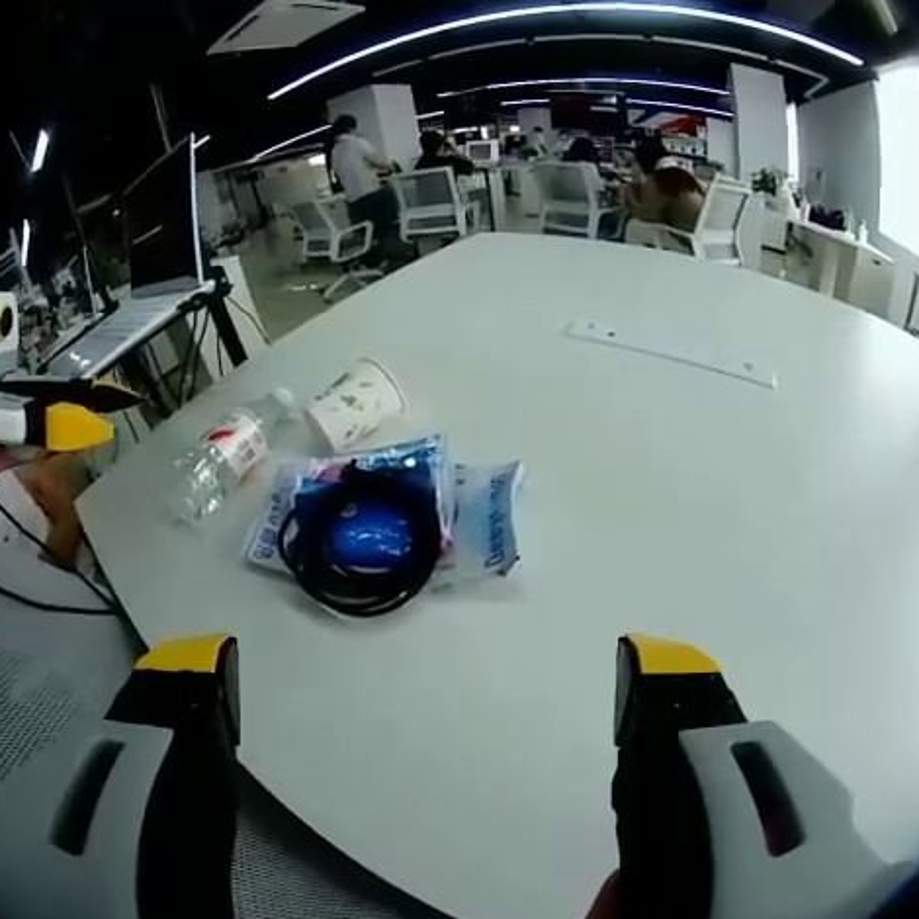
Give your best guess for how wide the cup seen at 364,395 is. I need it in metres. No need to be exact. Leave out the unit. 0.06
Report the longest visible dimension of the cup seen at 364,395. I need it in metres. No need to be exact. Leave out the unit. 0.08
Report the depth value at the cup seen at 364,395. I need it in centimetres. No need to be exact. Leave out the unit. 37
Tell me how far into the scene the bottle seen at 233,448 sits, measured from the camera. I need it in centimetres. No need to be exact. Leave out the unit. 36
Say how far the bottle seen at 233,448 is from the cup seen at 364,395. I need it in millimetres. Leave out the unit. 134
